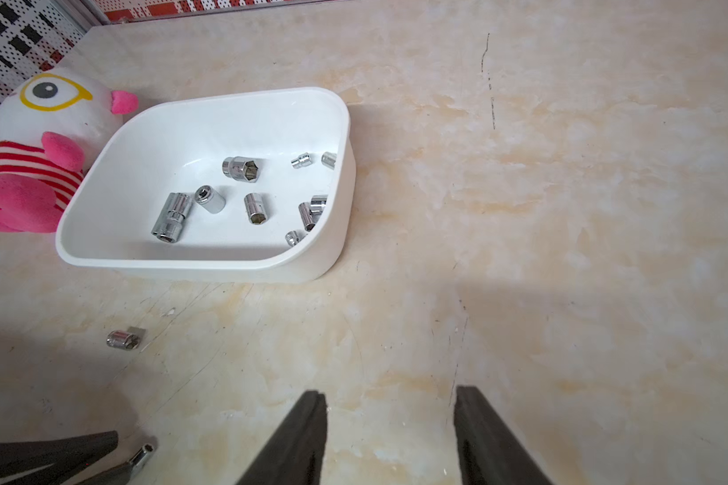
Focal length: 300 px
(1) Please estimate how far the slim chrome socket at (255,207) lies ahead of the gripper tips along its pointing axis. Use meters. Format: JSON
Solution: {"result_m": 0.210}
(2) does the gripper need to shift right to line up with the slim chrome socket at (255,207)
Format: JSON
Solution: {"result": false}
